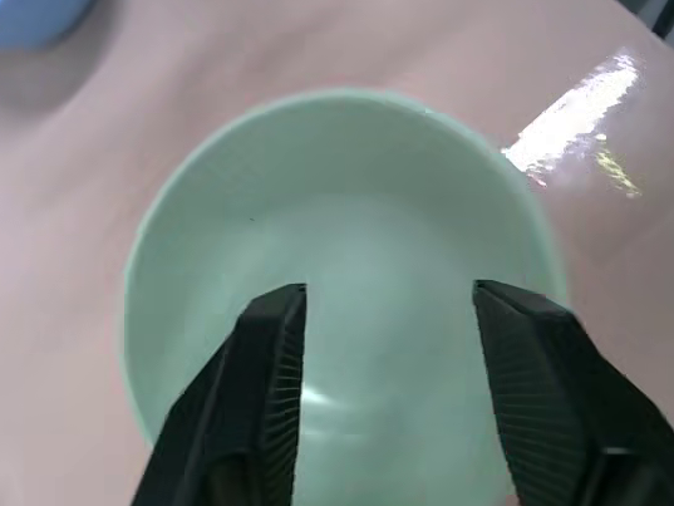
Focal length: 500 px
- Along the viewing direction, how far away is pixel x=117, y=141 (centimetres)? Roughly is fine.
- Approximately 27 centimetres.
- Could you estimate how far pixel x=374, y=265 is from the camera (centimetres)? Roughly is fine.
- Approximately 18 centimetres.
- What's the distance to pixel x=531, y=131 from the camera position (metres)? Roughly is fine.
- Approximately 0.19 metres.
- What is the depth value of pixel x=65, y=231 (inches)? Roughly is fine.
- Approximately 11 inches.
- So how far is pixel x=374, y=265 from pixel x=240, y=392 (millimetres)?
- Approximately 116 millimetres.
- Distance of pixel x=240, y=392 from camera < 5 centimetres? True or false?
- False.
